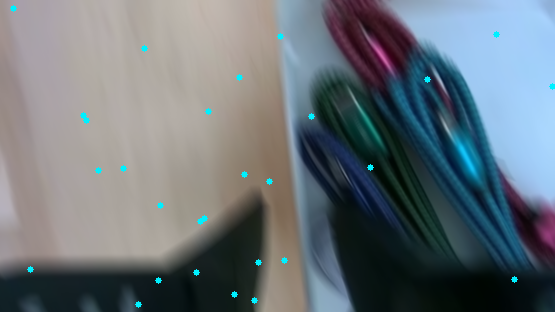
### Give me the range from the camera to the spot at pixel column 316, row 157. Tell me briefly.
0.118 metres.

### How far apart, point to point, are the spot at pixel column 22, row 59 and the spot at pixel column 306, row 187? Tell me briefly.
Around 0.133 metres, point to point.

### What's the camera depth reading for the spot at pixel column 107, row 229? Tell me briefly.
Depth: 0.127 metres.

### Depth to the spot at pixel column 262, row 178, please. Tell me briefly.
0.126 metres or so.

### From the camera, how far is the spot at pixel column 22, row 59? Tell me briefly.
The camera is 0.119 metres from the spot at pixel column 22, row 59.

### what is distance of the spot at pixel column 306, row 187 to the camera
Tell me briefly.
It's roughly 0.123 metres from the lens.

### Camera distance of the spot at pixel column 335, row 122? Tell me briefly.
Close to 0.118 metres.

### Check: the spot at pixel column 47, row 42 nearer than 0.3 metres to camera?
Yep.

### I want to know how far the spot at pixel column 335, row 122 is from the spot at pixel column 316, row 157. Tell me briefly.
Around 0.017 metres.

